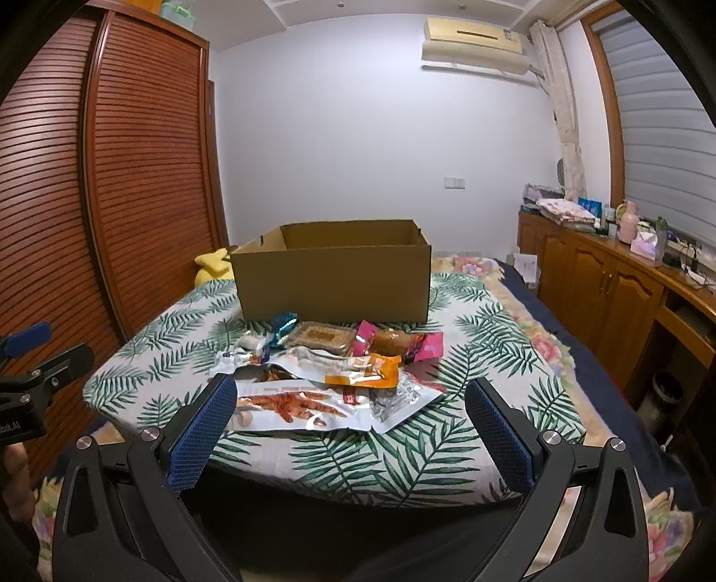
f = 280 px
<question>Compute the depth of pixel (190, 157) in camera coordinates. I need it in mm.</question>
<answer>Approximately 1007 millimeters</answer>
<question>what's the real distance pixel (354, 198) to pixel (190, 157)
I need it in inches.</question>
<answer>Approximately 52.9 inches</answer>
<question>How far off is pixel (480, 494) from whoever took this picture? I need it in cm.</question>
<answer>Approximately 17.1 centimeters</answer>
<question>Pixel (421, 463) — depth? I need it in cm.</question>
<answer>Approximately 20.0 centimeters</answer>
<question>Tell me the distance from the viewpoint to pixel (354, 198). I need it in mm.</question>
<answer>Approximately 2098 millimeters</answer>
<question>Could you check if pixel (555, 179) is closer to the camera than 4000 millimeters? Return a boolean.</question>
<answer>True</answer>
